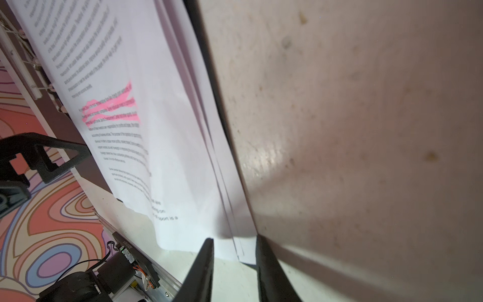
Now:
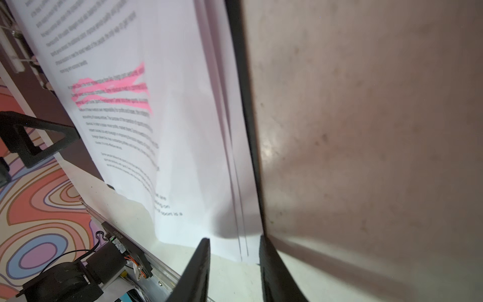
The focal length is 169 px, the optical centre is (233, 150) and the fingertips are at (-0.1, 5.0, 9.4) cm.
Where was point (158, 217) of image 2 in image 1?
[157, 223]
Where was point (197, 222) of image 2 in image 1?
[192, 226]
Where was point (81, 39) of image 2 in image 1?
[85, 66]
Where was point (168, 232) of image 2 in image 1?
[167, 237]
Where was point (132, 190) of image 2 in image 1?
[137, 201]
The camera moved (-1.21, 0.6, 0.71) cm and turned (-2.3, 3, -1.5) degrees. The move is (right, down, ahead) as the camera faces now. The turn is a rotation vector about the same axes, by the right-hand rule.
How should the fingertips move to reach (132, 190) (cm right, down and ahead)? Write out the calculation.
Same point in image 1: (137, 201)
Lens distortion: small
With the camera's turn undone = (137, 201) rotated by (2.3, -3, 1.5) degrees = (125, 192)
Parallax in x = 125 - 132 = -7 px, too small to triangulate
Depth by eye ≈ 18.6 cm
Right of the camera ≈ -11.0 cm
Down from the camera ≈ 4.1 cm
From the fingertips = (right, down, depth) - fingertips = (-11.0, 4.1, 18.6) - (-0.1, 5.0, 9.4) = (-10.9, -0.9, 9.2) cm
Is that point where the fingertips would close? no
